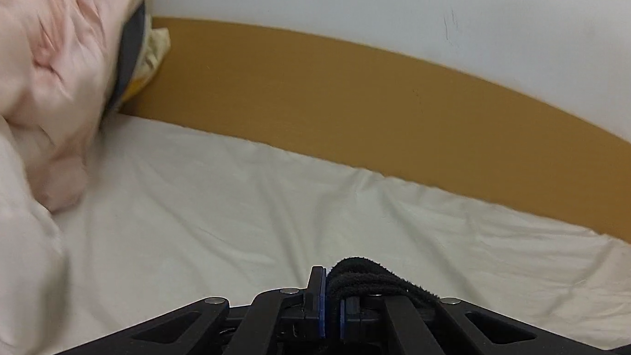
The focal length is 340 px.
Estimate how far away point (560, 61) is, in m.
0.486
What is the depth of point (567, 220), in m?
0.524
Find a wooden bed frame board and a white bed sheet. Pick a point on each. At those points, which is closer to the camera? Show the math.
Wooden bed frame board: at (374, 104), depth ≈ 54.1 cm
White bed sheet: at (236, 224), depth ≈ 39.3 cm
Comparison: 39.3 < 54.1
Answer: white bed sheet
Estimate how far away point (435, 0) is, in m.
0.503
